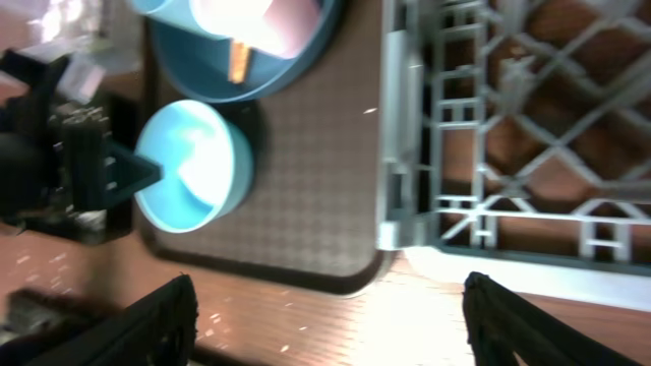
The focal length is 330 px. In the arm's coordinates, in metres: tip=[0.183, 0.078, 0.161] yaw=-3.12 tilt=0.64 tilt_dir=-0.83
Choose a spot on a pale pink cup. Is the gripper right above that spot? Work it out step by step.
Pale pink cup: at (272, 24)
Spot straight below the gripper: (415, 242)
Offset right in the picture ≈ -0.092 m
Offset up in the picture ≈ 0.150 m
Picture right, in the arm's axes = (cos(yaw), sin(yaw)) = (cos(-3.12), sin(-3.12)) = (-1.000, -0.022)
Picture up, in the arm's axes = (-sin(yaw), cos(yaw)) = (0.022, -1.000)
Move = offset right · picture right + offset up · picture up = -0.092 · (-1.000, -0.022) + 0.150 · (0.022, -1.000) = (0.095, -0.148) m
New position = tip + move = (0.183, 0.078) + (0.095, -0.148) = (0.278, -0.070) m
Length of the move = √(0.095² + (-0.148)²) = 0.176 m
Lined up (within 0.02 m)? 0.176 ≥ 0.02, so no
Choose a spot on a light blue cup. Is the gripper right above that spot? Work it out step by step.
Light blue cup: at (199, 147)
Spot straight below the gripper: (415, 242)
Offset right in the picture ≈ -0.225 m
Offset up in the picture ≈ 0.079 m
Picture right, in the arm's axes = (cos(yaw), sin(yaw)) = (cos(-3.12), sin(-3.12)) = (-1.000, -0.022)
Picture up, in the arm's axes = (-sin(yaw), cos(yaw)) = (0.022, -1.000)
Move = offset right · picture right + offset up · picture up = -0.225 · (-1.000, -0.022) + 0.079 · (0.022, -1.000) = (0.227, -0.074) m
New position = tip + move = (0.183, 0.078) + (0.227, -0.074) = (0.410, 0.004) m
Length of the move = √(0.227² + (-0.074)²) = 0.239 m
Lined up (within 0.02 m)? 0.239 ≥ 0.02, so no
